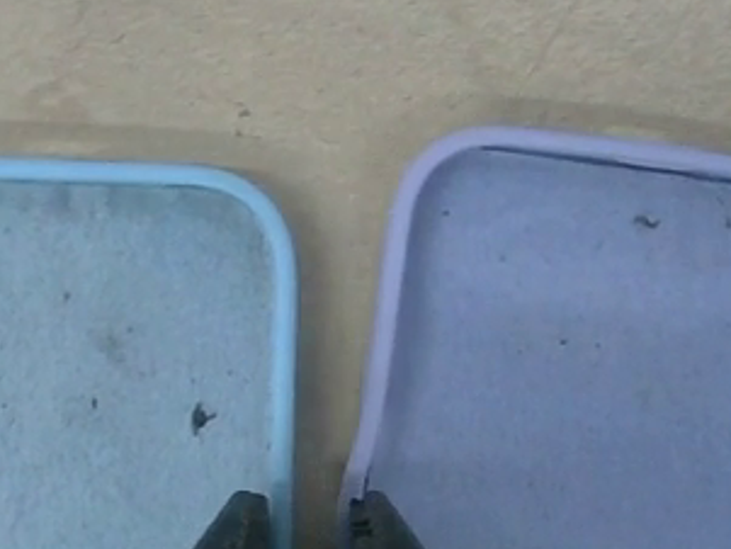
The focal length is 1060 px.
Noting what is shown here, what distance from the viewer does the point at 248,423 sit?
0.155 m

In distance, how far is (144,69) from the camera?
15.8cm

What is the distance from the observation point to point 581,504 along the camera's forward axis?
6.27 inches

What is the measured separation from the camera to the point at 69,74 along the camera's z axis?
0.157 metres

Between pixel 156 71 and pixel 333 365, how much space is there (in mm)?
50

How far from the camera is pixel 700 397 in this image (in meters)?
0.162

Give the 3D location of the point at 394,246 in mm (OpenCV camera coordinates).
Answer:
(4, -4, 158)

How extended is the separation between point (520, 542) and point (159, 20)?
0.310 ft

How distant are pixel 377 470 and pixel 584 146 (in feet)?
0.186

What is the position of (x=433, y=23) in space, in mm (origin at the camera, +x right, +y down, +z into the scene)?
(10, -37, 163)

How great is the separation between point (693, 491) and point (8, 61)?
0.121 m

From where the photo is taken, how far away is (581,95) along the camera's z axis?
0.541ft

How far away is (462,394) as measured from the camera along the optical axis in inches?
6.22

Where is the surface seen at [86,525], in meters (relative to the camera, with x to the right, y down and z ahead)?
(-0.042, 0.037, 0.152)

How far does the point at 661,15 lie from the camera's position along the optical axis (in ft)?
0.547

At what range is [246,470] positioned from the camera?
0.155 metres

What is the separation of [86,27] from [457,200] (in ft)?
0.196
